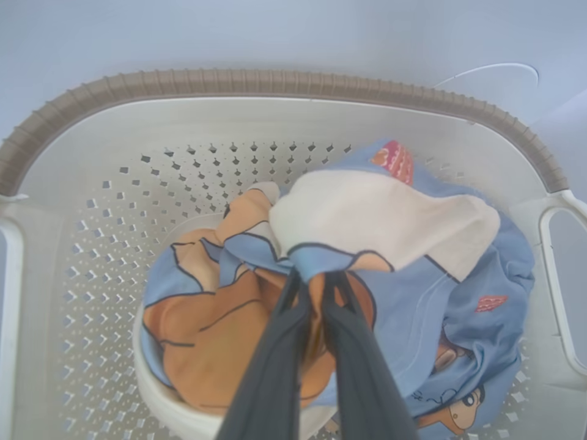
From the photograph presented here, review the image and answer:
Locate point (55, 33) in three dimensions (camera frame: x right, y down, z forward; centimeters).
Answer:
(-10.6, -8.4, 14.4)

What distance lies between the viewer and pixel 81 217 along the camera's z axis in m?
0.153

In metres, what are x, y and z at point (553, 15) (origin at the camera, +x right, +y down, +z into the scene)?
(0.140, -0.112, 0.148)

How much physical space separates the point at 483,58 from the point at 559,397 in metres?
0.219

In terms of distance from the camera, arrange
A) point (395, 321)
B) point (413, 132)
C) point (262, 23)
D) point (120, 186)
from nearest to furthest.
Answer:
point (395, 321) < point (262, 23) < point (120, 186) < point (413, 132)

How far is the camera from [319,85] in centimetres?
17.1

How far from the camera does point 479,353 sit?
0.583 feet

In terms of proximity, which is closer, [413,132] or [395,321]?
[395,321]

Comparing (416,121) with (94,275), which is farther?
(416,121)

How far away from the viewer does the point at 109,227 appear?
0.167m

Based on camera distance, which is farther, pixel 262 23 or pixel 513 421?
pixel 513 421

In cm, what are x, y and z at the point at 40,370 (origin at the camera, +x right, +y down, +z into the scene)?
(-10.0, 6.0, 12.3)

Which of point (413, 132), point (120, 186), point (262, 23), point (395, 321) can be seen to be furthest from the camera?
point (413, 132)

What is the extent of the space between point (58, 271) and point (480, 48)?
0.250 m

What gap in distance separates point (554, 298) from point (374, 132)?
0.166 m

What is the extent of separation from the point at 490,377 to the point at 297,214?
0.602ft

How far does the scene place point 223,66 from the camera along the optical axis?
0.171 meters

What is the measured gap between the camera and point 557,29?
15.7 centimetres

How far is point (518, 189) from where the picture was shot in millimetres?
194

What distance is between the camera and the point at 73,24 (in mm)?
141

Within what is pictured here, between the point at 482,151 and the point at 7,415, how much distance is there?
0.281 meters

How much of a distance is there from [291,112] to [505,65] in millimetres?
144

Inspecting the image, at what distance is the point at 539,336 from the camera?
18.1 centimetres
